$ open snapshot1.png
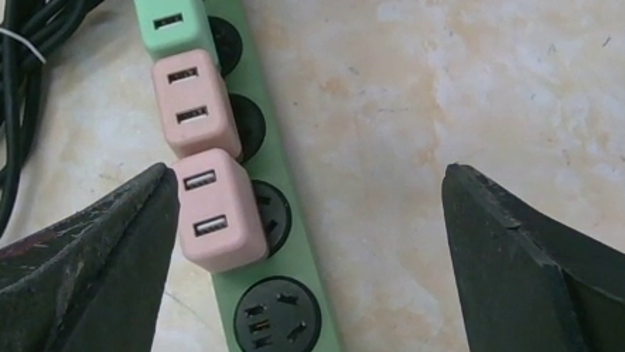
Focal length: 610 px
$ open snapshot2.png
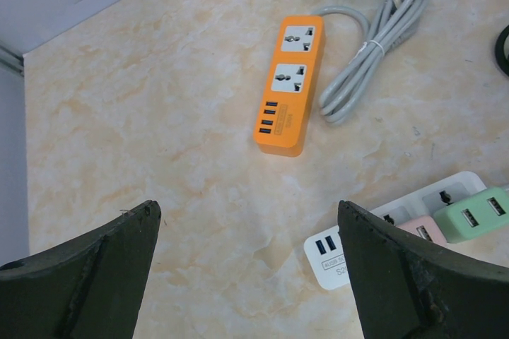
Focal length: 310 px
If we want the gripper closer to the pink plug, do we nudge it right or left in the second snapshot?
right

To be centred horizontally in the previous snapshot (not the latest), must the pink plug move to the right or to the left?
right

